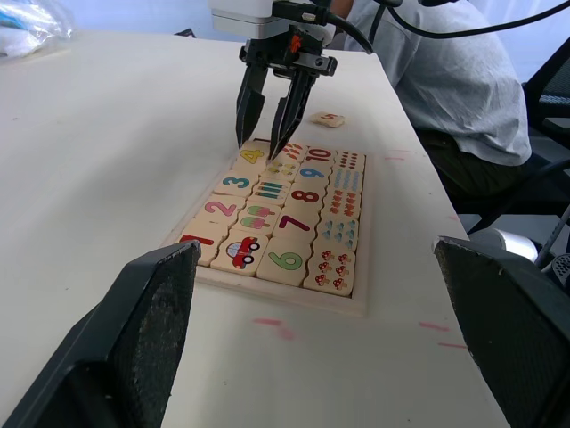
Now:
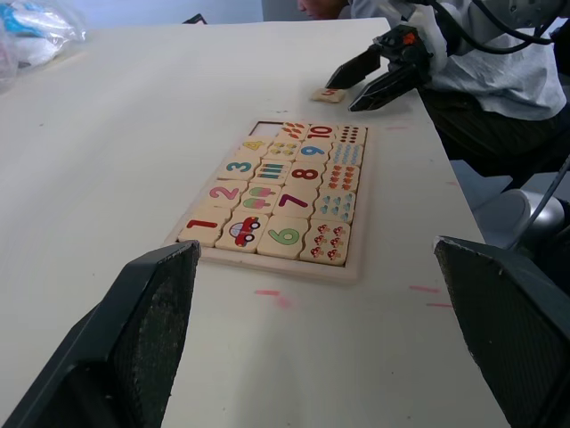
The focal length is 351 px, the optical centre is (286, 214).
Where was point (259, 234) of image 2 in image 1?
[259, 256]
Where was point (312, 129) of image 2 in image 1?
[310, 151]
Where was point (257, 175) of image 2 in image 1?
[255, 193]
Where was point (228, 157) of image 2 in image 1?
[224, 171]
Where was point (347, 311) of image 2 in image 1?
[357, 347]
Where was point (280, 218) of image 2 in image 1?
[280, 240]
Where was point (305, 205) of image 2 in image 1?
[307, 229]
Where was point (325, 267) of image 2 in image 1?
[330, 297]
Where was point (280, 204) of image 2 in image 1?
[280, 226]
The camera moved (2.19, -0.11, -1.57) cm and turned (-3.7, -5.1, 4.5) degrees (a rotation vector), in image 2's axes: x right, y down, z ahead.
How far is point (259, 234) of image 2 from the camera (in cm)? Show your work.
Match in image 1: (259, 256)
Lens distortion: small
Without the rotation = (259, 256) rotated by (3.7, 5.1, -4.5) degrees = (293, 234)
Parallax in x = 293 - 259 = 34 px
Pixels from centre = 293 - 286 = 7 px
Depth = (focal length * move right - pixels from centre * move ahead) / parallax = (351 * 2.19 - 7 * (-1.57)) / 34 = (768.69 - (-10.99)) / 34 = 779.68 / 34 = 22.9 cm
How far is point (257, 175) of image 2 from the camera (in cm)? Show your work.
Match in image 1: (255, 193)
Lens distortion: small
Without the rotation = (255, 193) rotated by (3.7, 5.1, -4.5) degrees = (284, 172)
Parallax in x = 284 - 257 = 27 px
Pixels from centre = 284 - 286 = -2 px
Depth = (focal length * move right - pixels from centre * move ahead) / parallax = (351 * 2.19 - (-2) * (-1.57)) / 27 = (768.69 - 3.14) / 27 = 765.55 / 27 = 28.4 cm
